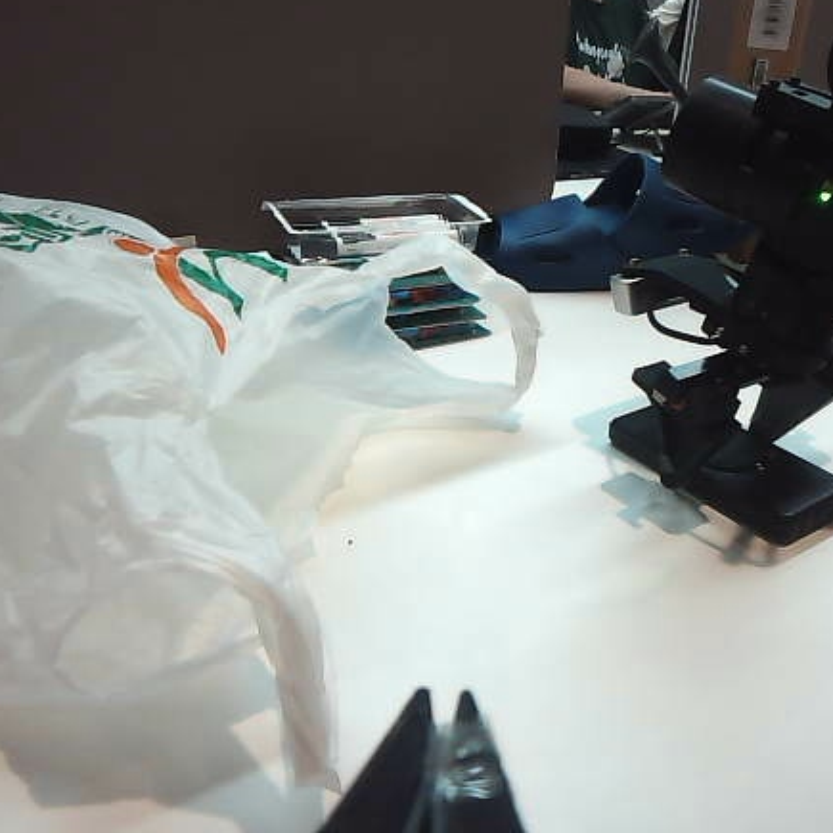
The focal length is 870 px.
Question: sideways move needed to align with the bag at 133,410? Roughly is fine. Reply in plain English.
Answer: To be in line with the bag at 133,410, the fingertips should slide 5 inches to the left.

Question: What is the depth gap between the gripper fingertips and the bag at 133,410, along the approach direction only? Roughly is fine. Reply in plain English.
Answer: Looking down the gripper's axis, the fingertips are behind the bag at 133,410 by 8 inches.

